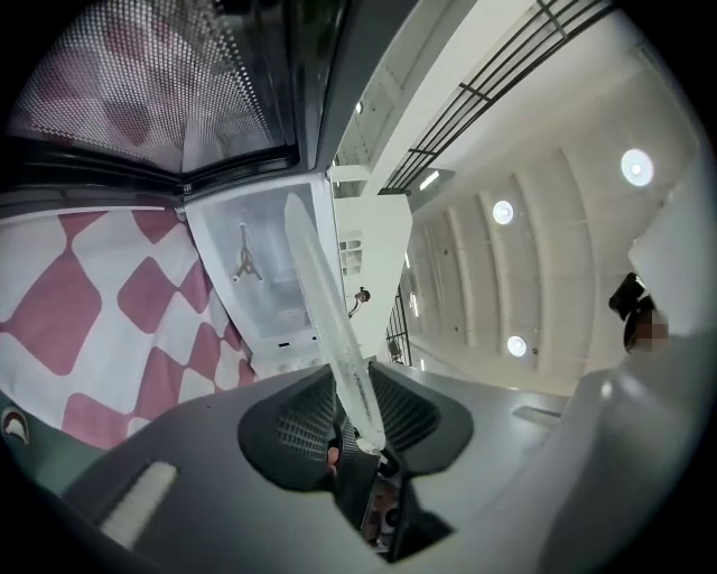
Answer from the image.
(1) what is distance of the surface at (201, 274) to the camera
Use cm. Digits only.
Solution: 22.5
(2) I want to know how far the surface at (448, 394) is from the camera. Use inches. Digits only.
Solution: 2.6
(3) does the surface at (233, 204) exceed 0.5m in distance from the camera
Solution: No.
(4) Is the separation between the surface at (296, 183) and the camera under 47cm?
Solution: Yes.
